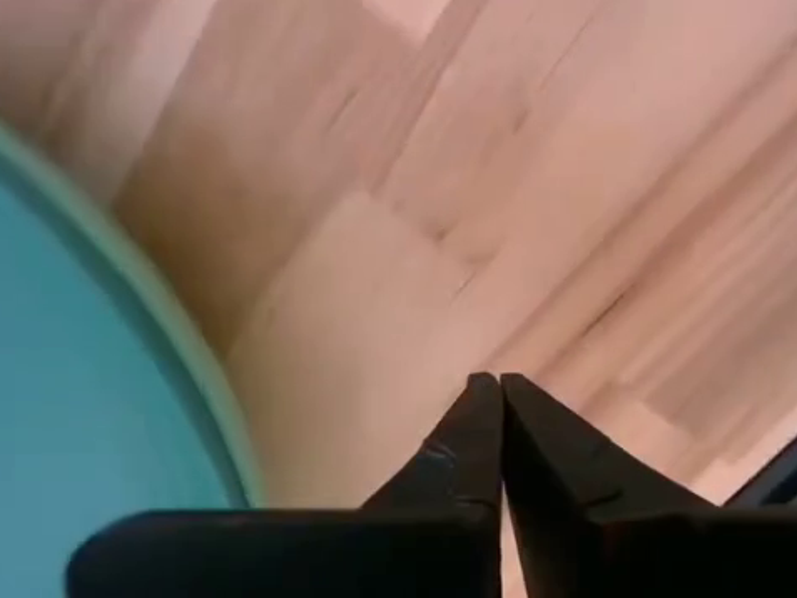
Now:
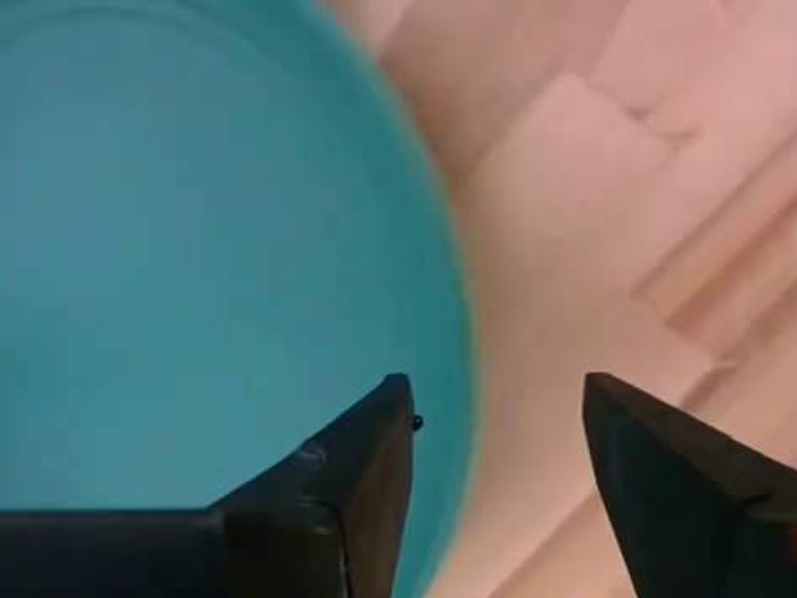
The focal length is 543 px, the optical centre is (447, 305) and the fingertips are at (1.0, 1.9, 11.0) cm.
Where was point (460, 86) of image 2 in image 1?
[246, 185]
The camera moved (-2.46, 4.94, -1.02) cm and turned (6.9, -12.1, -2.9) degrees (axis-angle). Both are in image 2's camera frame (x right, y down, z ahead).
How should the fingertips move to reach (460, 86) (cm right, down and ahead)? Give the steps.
Match in image 1: (246, 185)
Lens distortion: small
Without the rotation = (246, 185) rotated by (-6.9, 12.1, 2.9) degrees = (375, 250)
Disparity in y = 250 - 86 = 164 px
Pixels from centre = 250 - 305 = -55 px
Depth = (focal length * move down - pixels from centre * move ahead) / disparity = (543 * 4.94 - (-55) * (-1.02)) / 164 = (2682.42 - 56.1) / 164 = 2626.32 / 164 = 16.0 cm
Right of the camera = (x - centre x) * depth / focal length = (460 - 447) * 16.0 / 543 = 0.4 cm
Down from the camera = (y - centre y) * depth / focal length = (86 - 305) * 16.0 / 543 = -6.5 cm
From the fingertips = (right, down, depth) - fingertips = (0.4, -6.5, 16.0) - (1.0, 1.9, 11.0) = (-0.6, -8.4, 5.0) cm
Would closing now pinch that exact spot? no
